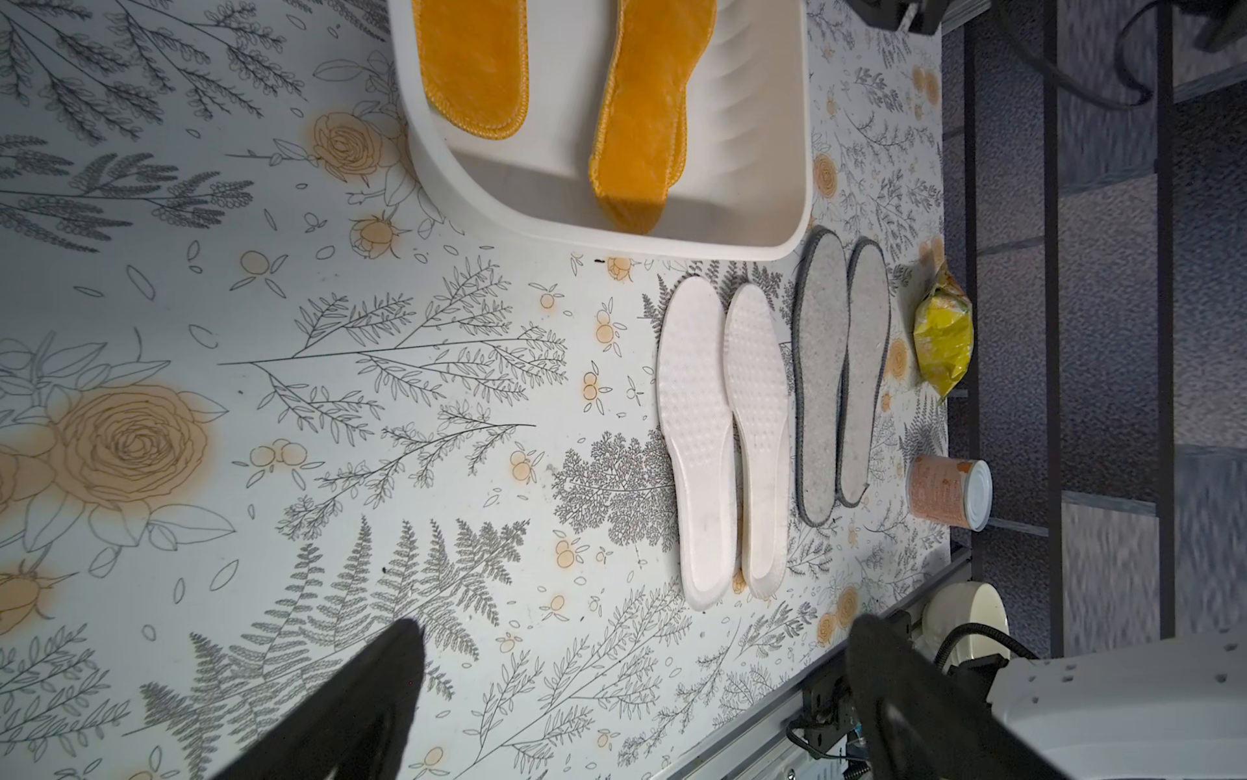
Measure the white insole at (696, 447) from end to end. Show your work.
Actual size ~ 22.6 cm
Opposite edges: (684, 280), (708, 606)
Apparent size = sqrt((708 - 684)**2 + (606 - 280)**2) = 327 px
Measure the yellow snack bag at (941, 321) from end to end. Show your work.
Actual size ~ 13.6 cm
Opposite edges: (938, 271), (947, 394)
Apparent size = sqrt((947 - 938)**2 + (394 - 271)**2) = 123 px
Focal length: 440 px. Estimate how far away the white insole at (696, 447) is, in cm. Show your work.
Distance from the camera = focal length * actual size / apparent size = 440 * 22.6 / 327 = 30.4 cm
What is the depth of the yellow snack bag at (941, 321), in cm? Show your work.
Distance from the camera = focal length * actual size / apparent size = 440 * 13.6 / 123 = 48.7 cm
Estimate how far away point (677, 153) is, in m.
0.307
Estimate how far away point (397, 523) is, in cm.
21.4
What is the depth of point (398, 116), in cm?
21.4
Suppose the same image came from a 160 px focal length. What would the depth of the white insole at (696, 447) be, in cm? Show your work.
Distance from the camera = focal length * actual size / apparent size = 160 * 22.6 / 327 = 11.1 cm
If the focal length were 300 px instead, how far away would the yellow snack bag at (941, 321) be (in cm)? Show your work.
Distance from the camera = focal length * actual size / apparent size = 300 * 13.6 / 123 = 33.2 cm
